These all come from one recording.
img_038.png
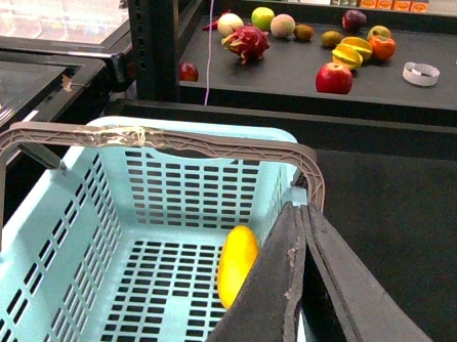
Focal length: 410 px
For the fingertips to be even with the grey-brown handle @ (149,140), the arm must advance 206 mm.
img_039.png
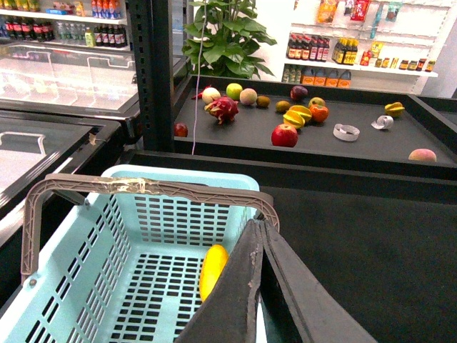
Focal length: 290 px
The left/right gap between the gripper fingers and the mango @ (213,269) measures 37 mm left.
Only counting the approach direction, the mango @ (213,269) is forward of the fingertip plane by 286 mm.
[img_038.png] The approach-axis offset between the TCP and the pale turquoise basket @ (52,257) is 231 mm.
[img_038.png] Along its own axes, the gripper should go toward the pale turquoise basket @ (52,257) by 225 mm left and 258 mm down.
